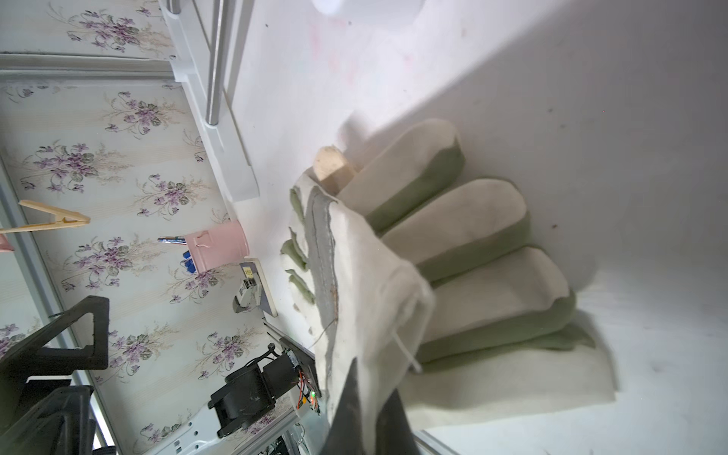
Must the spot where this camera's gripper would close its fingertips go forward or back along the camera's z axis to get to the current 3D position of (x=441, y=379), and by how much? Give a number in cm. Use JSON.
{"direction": "forward", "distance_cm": 3.2}

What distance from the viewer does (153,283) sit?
0.677 meters

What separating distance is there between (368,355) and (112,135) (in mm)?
931

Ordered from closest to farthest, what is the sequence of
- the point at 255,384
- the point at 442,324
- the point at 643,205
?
1. the point at 643,205
2. the point at 442,324
3. the point at 255,384

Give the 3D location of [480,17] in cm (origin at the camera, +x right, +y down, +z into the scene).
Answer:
(4.3, -7.3, 9.6)

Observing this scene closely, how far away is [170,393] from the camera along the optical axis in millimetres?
667

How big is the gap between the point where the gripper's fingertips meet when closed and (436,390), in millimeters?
54

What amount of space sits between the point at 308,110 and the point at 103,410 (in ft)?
2.700

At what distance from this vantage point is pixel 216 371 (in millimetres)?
726

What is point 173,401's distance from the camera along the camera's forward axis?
2.194 feet

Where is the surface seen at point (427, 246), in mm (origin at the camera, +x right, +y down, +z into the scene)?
(29, 9, 122)

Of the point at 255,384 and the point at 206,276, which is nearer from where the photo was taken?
the point at 255,384

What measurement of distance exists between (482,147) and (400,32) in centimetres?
6.5

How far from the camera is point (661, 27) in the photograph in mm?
66

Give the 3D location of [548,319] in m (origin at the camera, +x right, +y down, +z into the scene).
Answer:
(0.071, 0.034, 0.099)

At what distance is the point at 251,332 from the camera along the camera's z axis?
0.786 meters

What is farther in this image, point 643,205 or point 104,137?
point 104,137

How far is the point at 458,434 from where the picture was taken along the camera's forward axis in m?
0.190

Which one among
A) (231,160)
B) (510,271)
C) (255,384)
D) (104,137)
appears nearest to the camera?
(510,271)

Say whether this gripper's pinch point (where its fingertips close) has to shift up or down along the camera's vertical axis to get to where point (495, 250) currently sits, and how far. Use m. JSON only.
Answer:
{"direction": "up", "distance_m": 0.041}

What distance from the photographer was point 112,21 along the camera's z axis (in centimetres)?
58.0

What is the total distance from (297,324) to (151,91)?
0.763 meters

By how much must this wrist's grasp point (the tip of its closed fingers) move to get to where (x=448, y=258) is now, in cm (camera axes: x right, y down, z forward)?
(3.7, -3.7, 2.1)

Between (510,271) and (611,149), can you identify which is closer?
(611,149)

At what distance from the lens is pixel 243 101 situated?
0.351 m

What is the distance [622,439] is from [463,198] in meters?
0.111

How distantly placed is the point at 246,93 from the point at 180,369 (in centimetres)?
71.6
